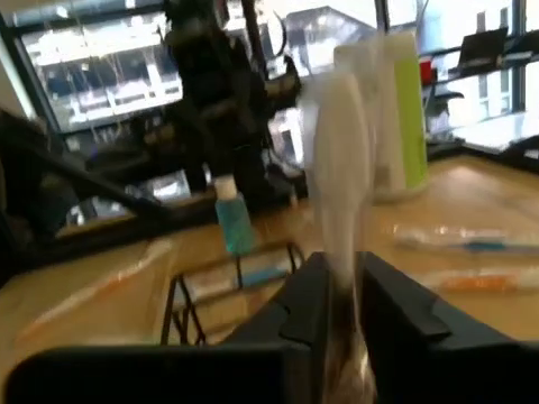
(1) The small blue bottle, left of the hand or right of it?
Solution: Left.
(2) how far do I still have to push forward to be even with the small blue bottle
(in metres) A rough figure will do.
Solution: Roughly 0.31 m.
